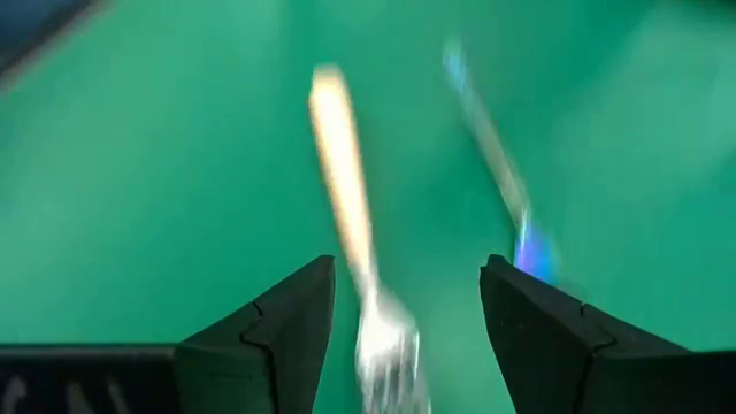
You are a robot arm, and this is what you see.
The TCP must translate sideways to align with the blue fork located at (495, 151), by 0.07 metres right.
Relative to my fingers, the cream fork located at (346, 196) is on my left.
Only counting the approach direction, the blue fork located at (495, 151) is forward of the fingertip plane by 0.14 metres.
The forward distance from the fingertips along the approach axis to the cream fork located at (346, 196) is 0.10 metres.
